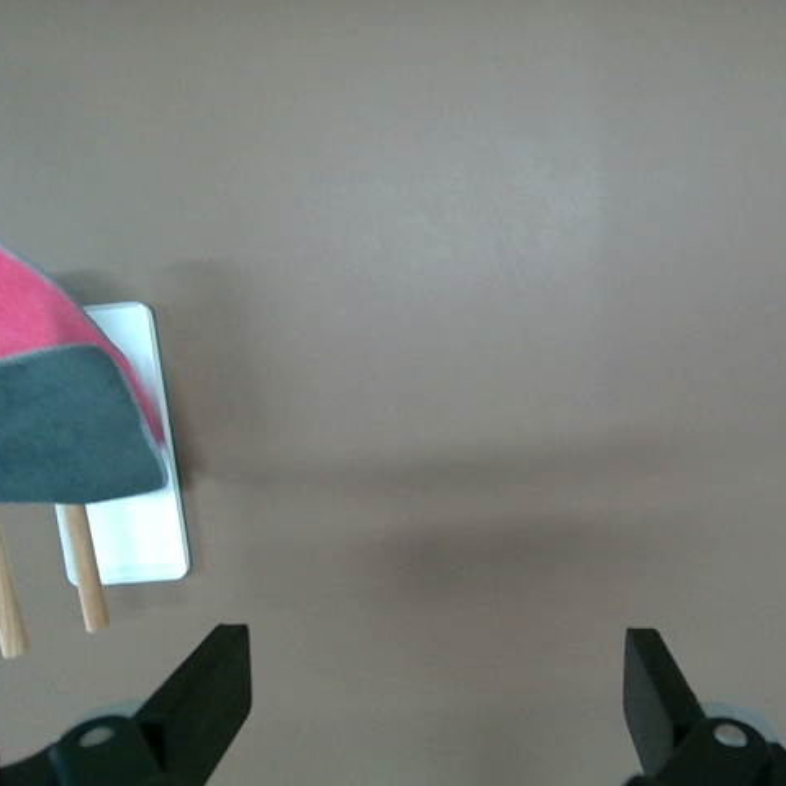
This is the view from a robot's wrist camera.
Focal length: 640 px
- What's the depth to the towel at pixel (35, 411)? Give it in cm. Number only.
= 42.2
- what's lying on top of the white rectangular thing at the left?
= a pink and blue-grey cloth
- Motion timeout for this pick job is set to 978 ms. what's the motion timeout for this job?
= 978 ms
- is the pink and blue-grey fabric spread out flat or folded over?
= folded over
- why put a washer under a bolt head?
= It spreads the clamping load over a wider area and protects the surface.
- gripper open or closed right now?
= The gripper is open, with its two fingers spread well apart.
